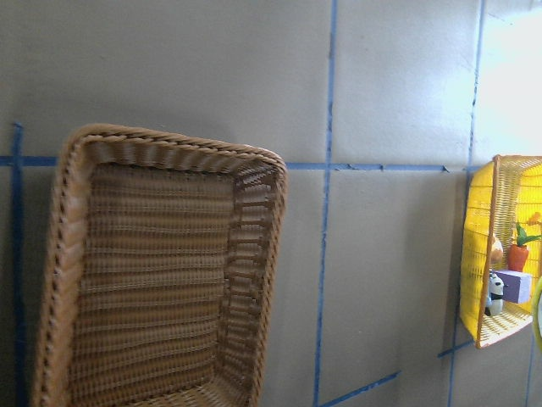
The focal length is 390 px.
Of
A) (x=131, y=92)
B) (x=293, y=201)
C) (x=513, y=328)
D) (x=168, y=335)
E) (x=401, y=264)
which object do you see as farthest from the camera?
(x=513, y=328)

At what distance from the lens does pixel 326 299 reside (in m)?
0.628

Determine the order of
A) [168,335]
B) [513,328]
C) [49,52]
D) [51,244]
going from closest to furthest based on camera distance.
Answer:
[51,244], [49,52], [168,335], [513,328]

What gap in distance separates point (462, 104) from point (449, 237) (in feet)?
0.886

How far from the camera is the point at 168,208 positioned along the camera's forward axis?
1.506 feet

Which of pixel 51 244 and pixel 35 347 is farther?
pixel 35 347

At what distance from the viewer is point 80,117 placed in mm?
404

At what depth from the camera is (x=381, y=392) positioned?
72.9 centimetres

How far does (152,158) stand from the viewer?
42.1 cm

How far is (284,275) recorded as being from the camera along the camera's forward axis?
57.4cm

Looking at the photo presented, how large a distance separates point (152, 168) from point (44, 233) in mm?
127

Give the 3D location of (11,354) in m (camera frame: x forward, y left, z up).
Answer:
(0.382, 0.254, -0.146)

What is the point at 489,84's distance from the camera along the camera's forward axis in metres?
0.839

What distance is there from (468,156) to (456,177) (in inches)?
2.44

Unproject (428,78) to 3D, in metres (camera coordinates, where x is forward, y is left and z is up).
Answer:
(0.724, -0.289, 0.234)

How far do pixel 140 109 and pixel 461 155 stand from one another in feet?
2.120

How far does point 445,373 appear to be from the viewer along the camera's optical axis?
846mm

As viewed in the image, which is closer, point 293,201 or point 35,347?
point 35,347

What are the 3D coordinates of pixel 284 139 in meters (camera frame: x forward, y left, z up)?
(0.554, -0.019, 0.093)

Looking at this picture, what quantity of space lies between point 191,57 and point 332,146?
24.8cm

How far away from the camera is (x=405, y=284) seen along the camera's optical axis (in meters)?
0.738

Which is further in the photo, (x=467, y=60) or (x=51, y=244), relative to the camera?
(x=467, y=60)

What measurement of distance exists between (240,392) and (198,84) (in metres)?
0.380
